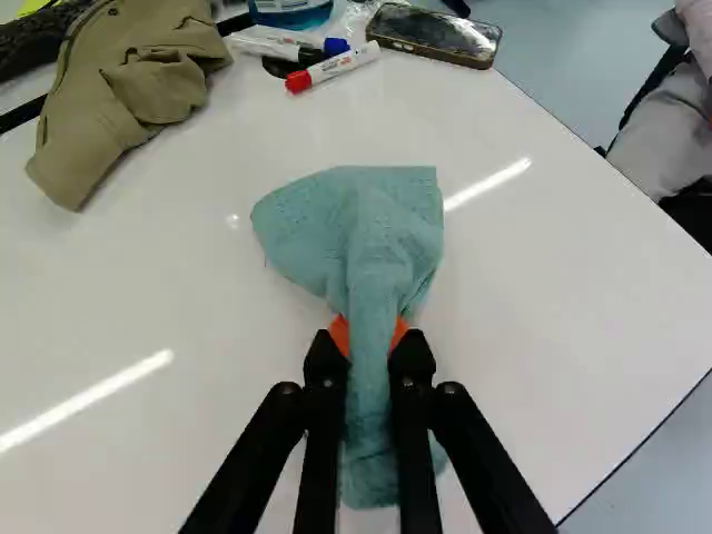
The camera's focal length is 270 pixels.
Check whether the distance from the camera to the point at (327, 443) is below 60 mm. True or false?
False

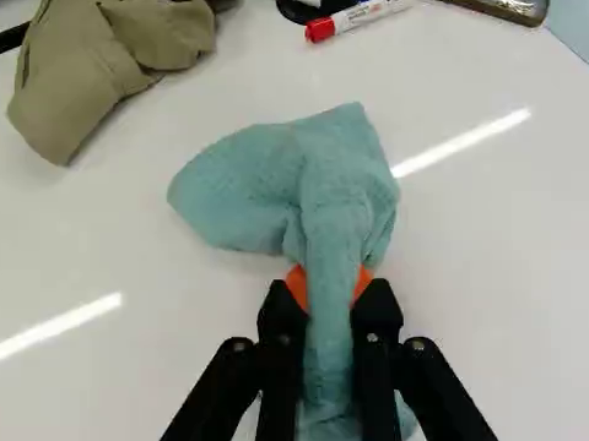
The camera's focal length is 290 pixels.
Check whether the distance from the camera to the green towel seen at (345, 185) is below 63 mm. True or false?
False

